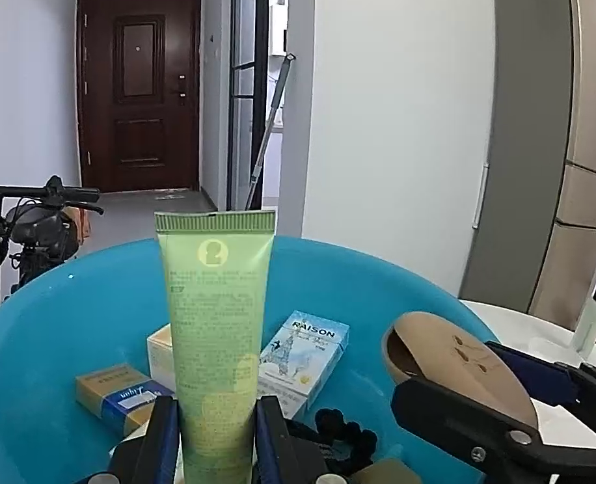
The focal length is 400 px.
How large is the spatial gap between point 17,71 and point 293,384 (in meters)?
2.142

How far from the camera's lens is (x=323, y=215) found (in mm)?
1579

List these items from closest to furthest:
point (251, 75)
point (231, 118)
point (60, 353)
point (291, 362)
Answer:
point (60, 353) → point (291, 362) → point (251, 75) → point (231, 118)

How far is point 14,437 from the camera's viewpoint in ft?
0.463

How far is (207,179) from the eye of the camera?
3.752 m

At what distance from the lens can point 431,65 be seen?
151.8 centimetres

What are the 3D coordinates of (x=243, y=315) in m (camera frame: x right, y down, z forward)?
(-0.015, 0.020, 0.107)

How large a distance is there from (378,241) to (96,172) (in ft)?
10.095

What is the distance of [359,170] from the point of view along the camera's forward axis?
5.148 feet

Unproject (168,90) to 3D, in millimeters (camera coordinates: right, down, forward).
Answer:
(-1194, -1533, 3614)

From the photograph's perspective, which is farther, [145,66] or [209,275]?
[145,66]

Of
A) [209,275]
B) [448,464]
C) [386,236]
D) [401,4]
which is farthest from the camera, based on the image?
[386,236]

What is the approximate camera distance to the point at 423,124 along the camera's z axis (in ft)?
5.245

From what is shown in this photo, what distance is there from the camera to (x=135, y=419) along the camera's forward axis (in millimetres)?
221

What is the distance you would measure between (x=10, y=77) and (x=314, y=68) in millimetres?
1424

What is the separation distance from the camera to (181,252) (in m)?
0.100

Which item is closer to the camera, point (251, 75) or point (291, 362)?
point (291, 362)

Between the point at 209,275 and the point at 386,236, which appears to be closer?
the point at 209,275

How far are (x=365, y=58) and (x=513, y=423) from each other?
154.1cm

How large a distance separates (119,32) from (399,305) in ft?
13.106

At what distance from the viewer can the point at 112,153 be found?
141.68 inches

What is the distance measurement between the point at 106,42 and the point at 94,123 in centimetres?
84.7

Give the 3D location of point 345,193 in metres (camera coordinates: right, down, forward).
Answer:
(0.190, -0.194, 1.583)
